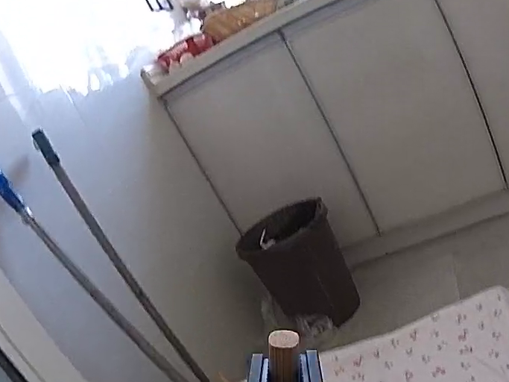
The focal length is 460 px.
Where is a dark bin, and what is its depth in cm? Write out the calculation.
Position in the image: (294, 253)
Edges: (263, 284), (342, 254)
Size in pixels = √((342 - 263)² + (284 - 254)²) = 85 px
Real size ≈ 21.8 cm
Depth = focal length · real size / size in pixels = 460 · 21.8 / 85 = 118.0 cm
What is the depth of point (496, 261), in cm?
110.3
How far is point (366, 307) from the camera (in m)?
1.238
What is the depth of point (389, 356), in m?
0.615
